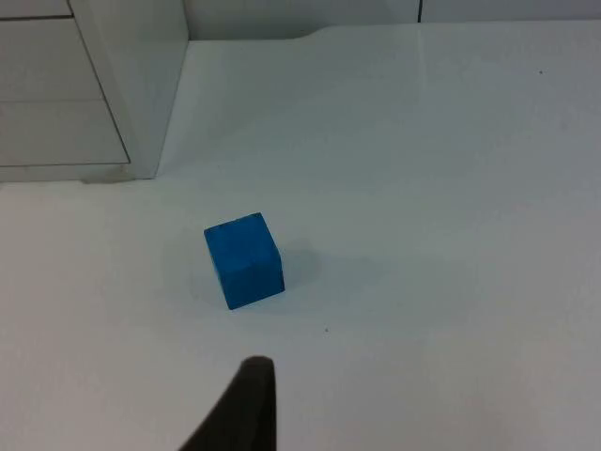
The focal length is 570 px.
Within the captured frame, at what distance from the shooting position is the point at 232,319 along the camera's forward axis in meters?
0.46

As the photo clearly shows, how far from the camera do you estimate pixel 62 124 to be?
50.8 cm

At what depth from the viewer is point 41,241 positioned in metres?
0.53

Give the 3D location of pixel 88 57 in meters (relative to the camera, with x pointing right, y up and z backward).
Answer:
(-0.167, 0.147, -0.459)

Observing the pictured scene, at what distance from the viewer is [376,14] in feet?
2.33

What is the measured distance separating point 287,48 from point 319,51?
40 mm

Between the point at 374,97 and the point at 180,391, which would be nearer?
the point at 180,391

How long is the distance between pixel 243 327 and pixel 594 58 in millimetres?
506

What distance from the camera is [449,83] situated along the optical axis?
0.64m

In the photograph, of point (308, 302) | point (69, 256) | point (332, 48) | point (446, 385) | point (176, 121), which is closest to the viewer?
point (446, 385)

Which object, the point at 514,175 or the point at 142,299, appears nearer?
the point at 142,299

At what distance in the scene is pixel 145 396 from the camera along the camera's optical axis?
1.385ft

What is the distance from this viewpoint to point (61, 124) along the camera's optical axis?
1.668 feet

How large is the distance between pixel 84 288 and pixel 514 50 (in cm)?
53.7

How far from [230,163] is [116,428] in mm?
278

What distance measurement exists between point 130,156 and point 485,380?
1.198ft

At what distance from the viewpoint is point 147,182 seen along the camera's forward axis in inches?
22.38

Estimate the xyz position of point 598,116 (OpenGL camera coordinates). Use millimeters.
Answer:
(304, 128, -588)

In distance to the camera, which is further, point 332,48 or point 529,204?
point 332,48

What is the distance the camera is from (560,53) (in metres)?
0.66

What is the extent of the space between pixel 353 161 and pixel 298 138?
0.07 m

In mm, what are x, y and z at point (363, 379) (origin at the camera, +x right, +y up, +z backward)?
(47, -100, -420)

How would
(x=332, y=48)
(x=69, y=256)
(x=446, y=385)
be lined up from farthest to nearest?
1. (x=332, y=48)
2. (x=69, y=256)
3. (x=446, y=385)
